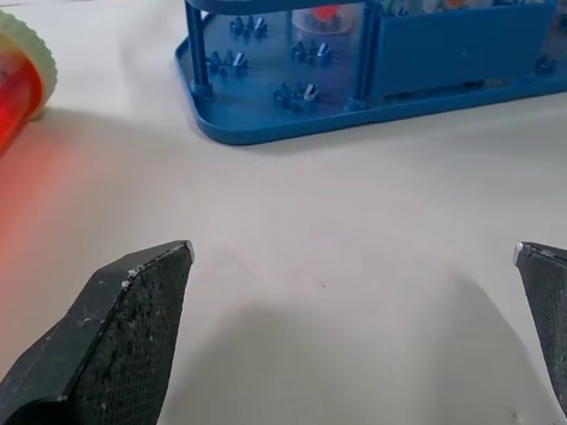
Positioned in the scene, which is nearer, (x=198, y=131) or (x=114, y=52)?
(x=198, y=131)

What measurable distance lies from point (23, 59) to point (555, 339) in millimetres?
164

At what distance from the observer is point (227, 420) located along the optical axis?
91 millimetres

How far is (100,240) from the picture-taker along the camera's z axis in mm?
123

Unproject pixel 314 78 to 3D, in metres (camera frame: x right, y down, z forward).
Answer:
(0.012, -0.052, 0.184)

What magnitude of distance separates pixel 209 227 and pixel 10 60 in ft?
0.276

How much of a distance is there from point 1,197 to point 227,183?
0.208 feet

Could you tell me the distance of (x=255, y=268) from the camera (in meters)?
0.118

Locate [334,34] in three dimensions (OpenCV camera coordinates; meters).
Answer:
(0.023, -0.080, 0.214)

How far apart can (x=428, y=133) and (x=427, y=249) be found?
0.057 m

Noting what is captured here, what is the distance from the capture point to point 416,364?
9.9cm

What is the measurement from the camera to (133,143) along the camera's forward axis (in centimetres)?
15.6

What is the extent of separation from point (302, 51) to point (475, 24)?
0.070 metres

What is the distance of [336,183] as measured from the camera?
0.142 m

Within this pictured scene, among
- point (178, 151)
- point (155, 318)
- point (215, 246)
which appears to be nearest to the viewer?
point (155, 318)

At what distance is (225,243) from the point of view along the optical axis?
12.3 cm

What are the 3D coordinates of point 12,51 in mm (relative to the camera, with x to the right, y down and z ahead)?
(-83, -50, 150)

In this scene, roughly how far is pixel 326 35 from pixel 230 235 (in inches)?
4.97

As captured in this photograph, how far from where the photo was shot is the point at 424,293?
4.44 inches

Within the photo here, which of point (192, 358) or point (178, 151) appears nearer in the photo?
point (192, 358)

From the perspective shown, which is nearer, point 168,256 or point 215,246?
point 168,256

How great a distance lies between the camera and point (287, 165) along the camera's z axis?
0.149 metres

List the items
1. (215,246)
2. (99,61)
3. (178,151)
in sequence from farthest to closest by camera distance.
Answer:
(99,61)
(178,151)
(215,246)
